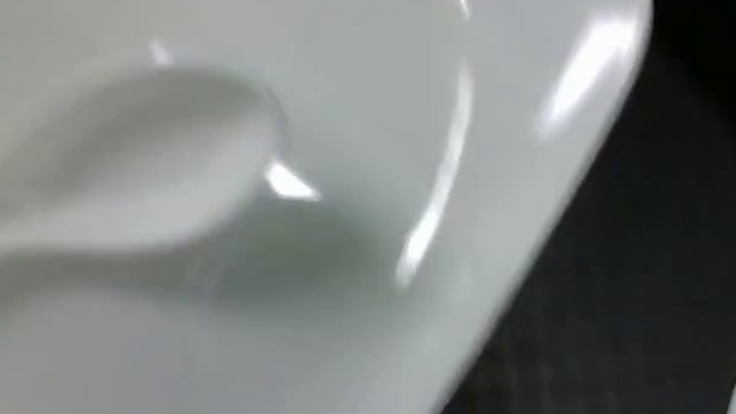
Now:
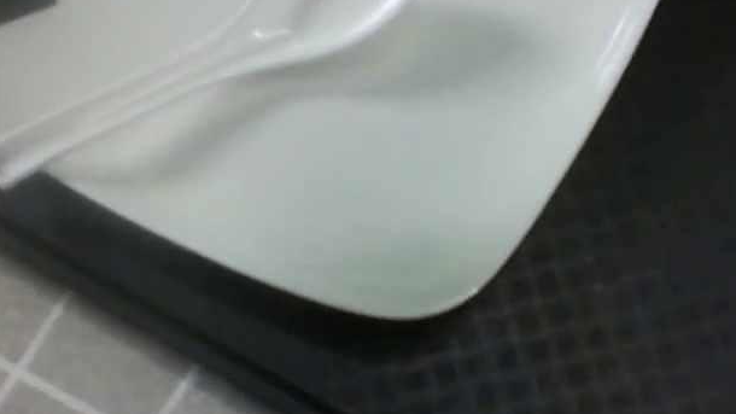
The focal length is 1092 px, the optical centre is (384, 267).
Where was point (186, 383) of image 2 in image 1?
out of view
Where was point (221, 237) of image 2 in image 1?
out of view
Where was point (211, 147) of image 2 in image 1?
out of view
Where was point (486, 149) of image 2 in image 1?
[302, 400]
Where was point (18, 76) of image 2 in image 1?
out of view
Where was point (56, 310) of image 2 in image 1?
out of view
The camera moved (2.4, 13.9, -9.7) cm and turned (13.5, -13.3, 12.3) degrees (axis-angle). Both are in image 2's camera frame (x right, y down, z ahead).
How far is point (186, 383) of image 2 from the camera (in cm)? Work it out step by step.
Match in image 1: out of view, so can't triangulate
Estimated depth: about 35.1 cm
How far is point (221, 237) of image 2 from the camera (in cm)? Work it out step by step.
Match in image 1: out of view, so can't triangulate
Estimated depth: about 35.7 cm
